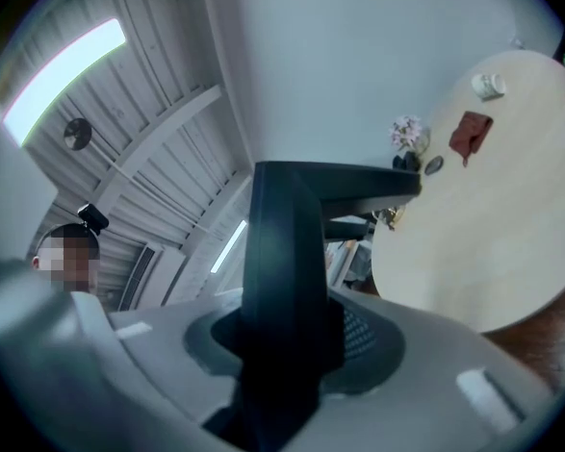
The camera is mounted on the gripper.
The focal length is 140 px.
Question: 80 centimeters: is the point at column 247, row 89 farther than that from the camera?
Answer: Yes

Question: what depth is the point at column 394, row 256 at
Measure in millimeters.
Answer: About 438 millimeters

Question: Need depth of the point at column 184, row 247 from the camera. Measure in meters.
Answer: About 2.220 meters

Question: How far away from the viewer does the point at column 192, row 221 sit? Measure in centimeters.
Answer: About 210.9 centimeters

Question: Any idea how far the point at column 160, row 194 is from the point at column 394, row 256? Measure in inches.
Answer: About 87.9 inches

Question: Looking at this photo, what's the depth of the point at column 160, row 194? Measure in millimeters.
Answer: About 1492 millimeters

